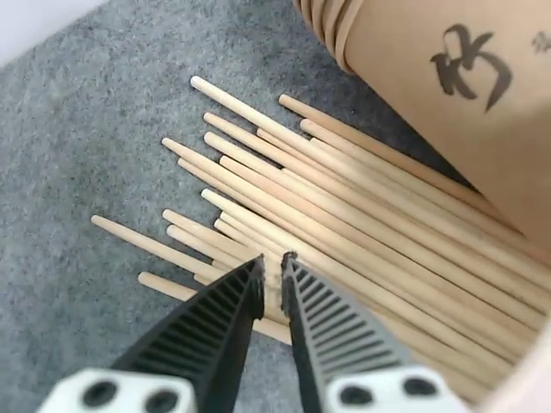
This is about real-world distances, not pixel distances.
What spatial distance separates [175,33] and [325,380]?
0.187m

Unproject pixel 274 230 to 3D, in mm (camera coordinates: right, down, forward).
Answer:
(-1, 10, 164)

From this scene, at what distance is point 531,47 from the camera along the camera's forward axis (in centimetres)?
9.7

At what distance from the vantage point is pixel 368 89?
172mm

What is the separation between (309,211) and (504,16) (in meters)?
0.093

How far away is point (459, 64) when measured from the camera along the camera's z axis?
10.5 centimetres

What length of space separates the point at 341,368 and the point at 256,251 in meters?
0.089

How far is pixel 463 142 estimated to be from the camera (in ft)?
0.384

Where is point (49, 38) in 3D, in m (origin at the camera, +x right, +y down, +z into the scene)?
(-0.130, -0.097, 0.225)

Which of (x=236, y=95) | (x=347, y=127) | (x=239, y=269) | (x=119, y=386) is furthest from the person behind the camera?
(x=236, y=95)

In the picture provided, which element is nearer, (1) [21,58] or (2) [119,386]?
(2) [119,386]

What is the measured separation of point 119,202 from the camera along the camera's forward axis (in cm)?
19.3

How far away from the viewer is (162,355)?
87 millimetres

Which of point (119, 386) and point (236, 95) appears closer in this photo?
point (119, 386)

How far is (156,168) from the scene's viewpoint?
7.53 inches

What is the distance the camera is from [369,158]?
6.31 inches

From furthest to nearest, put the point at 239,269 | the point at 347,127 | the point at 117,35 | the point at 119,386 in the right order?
the point at 117,35 → the point at 347,127 → the point at 239,269 → the point at 119,386

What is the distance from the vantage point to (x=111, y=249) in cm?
18.9

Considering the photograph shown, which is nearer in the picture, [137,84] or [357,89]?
[357,89]

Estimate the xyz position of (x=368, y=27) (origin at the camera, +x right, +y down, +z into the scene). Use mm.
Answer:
(27, -52, 113)

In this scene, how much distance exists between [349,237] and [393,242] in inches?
0.67

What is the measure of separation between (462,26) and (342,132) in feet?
0.225

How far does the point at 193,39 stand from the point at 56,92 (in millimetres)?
84
